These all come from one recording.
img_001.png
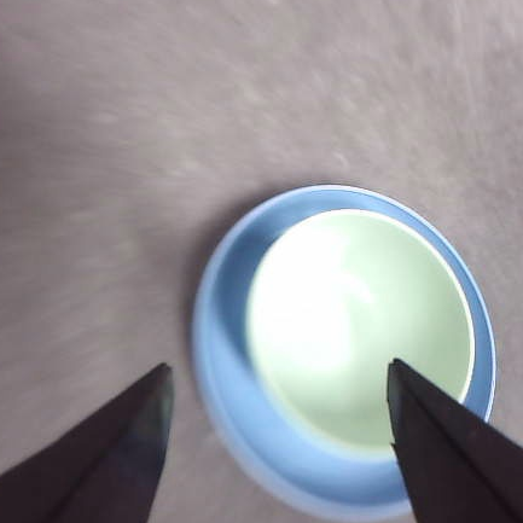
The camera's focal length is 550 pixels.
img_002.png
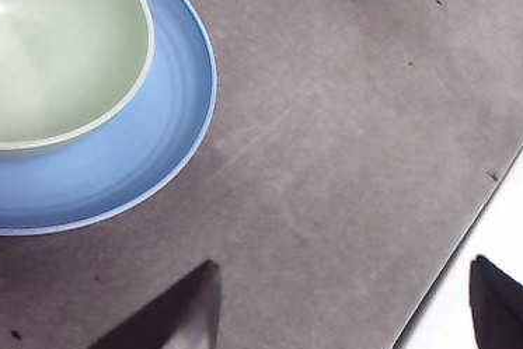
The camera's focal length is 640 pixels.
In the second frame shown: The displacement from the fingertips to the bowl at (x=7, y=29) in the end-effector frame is 6.9 inches to the left, 0.0 inches up and 8.7 inches forward.
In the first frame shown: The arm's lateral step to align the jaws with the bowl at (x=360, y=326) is 2.0 inches to the right.
